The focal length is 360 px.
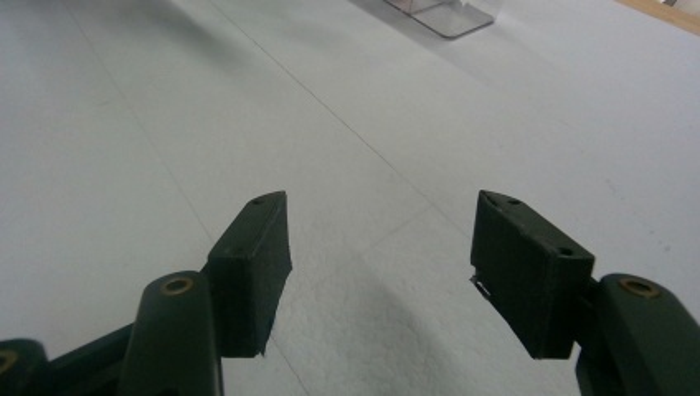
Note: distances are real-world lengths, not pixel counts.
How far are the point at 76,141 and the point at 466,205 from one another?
0.658 ft

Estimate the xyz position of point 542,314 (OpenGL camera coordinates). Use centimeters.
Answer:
(3.9, -2.4, -7.2)

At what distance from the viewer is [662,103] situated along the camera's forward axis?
23.2 centimetres

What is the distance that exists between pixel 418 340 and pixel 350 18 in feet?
0.782

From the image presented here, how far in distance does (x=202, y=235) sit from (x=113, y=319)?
0.044m

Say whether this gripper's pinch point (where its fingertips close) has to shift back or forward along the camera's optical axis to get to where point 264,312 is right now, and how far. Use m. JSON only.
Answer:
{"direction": "back", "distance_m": 0.036}

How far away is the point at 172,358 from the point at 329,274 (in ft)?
0.327

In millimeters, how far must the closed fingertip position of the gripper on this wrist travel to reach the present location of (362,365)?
56

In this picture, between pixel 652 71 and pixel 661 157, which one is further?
pixel 652 71

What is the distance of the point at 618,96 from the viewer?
0.770 ft

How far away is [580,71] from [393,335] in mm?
232

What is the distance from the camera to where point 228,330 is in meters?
0.072

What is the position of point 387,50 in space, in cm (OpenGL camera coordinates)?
(2.6, 10.3, -25.1)

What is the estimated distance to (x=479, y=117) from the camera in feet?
0.699

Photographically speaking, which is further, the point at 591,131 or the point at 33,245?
the point at 591,131

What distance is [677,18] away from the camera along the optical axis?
0.349 m

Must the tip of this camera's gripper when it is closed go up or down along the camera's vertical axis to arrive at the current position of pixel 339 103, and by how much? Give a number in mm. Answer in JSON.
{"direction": "up", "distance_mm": 63}

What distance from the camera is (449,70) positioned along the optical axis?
0.241 m

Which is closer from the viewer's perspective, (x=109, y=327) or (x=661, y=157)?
(x=109, y=327)

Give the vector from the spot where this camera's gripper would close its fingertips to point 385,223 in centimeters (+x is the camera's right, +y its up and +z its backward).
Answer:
(0.8, -0.5, -5.2)

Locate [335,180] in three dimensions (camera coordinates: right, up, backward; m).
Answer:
(-0.007, 0.008, -0.178)

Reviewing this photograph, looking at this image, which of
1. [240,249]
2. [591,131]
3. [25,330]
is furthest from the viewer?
[591,131]

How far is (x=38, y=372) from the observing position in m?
0.053

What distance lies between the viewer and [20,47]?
0.228 meters

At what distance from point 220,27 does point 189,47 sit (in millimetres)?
31

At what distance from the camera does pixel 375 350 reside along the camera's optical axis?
5.16 inches

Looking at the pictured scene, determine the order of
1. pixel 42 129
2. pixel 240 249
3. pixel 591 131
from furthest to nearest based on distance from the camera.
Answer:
pixel 591 131
pixel 42 129
pixel 240 249
